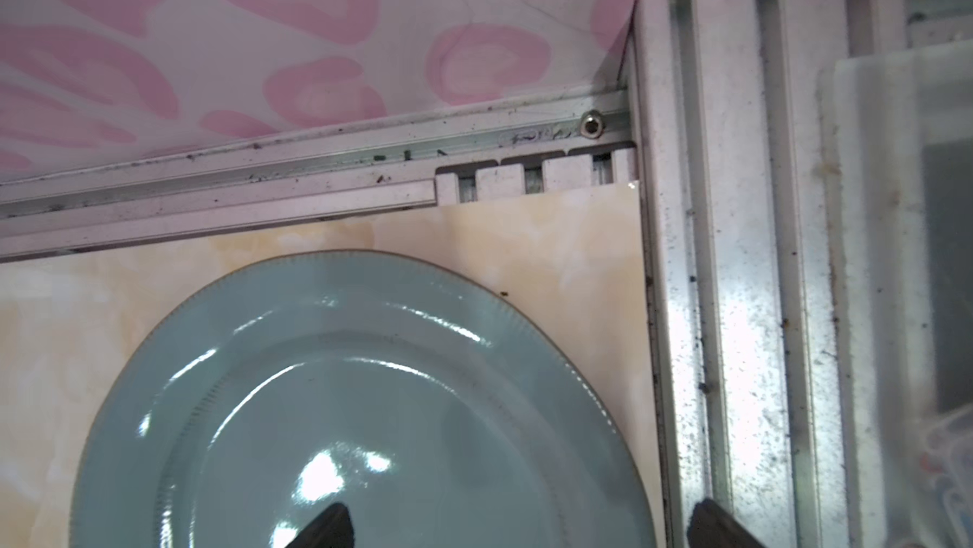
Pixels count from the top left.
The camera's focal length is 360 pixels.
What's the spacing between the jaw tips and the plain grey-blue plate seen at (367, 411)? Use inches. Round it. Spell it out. Three inches
